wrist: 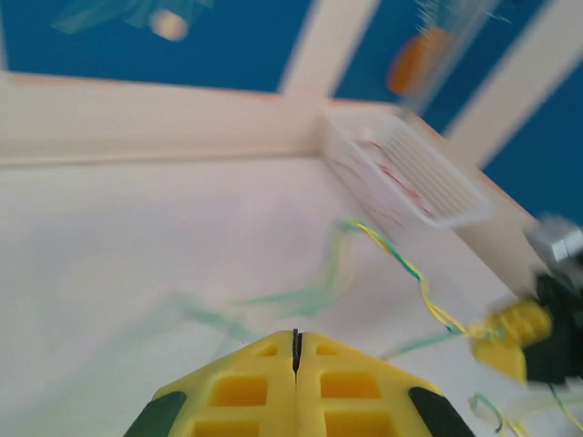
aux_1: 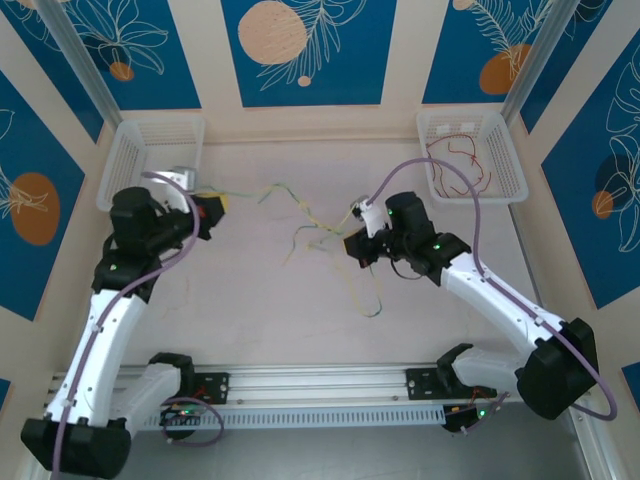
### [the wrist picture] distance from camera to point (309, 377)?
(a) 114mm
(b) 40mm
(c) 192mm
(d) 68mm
d

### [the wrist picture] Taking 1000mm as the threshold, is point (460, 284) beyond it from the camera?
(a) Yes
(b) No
b

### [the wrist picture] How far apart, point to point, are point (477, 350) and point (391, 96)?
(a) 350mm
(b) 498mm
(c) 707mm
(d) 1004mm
c

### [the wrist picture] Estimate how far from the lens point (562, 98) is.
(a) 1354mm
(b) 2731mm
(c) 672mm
c

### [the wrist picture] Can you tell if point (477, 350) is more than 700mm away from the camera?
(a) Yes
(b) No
b

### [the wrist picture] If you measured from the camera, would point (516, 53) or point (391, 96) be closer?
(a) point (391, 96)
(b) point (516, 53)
b

